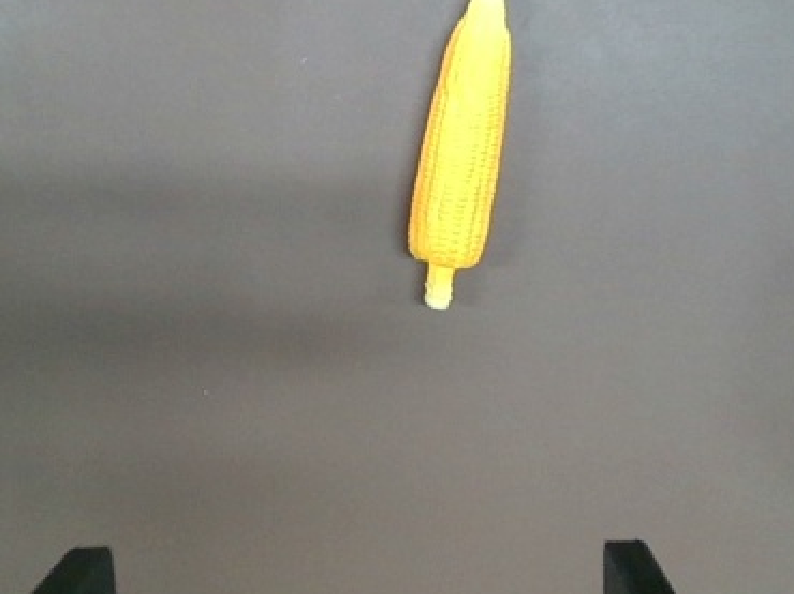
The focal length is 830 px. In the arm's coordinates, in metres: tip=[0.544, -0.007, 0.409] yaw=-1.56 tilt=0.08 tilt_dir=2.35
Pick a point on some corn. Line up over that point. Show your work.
Corn: pixel (462, 146)
Where the gripper would land: (427, 248)
Gap right in the picture ≈ 0.022 m
Gap up in the picture ≈ 0.063 m
Picture right, in the arm's axes = (cos(yaw), sin(yaw)) = (cos(-1.56), sin(-1.56)) = (0.011, -1.000)
Picture up, in the arm's axes = (-sin(yaw), cos(yaw)) = (1.000, 0.011)
Move = gap right × picture right + gap up × picture up = 0.022 × (0.011, -1.000) + 0.063 × (1.000, 0.011) = (0.063, -0.021) m
New position = tip + move = (0.544, -0.007) + (0.063, -0.021) = (0.607, -0.028) m
Length of the move = √(0.063² + (-0.021)²) = 0.066 m
Lined up before moving (within 0.02 m)? 0.066 ≥ 0.02, so no
